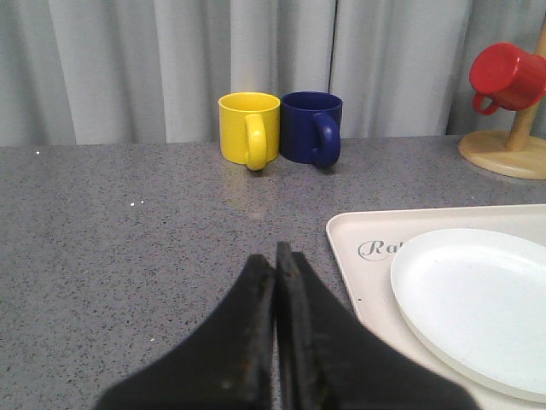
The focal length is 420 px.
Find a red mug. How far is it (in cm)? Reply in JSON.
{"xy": [507, 74], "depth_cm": 50.7}
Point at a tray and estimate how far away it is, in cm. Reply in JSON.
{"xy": [367, 239], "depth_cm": 44.2}
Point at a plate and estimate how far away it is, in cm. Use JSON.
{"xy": [469, 286], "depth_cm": 38.0}
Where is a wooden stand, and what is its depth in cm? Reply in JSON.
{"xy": [513, 154], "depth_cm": 61.0}
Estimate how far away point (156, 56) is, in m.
0.616
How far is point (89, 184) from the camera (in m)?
0.544
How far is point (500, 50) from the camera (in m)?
0.518
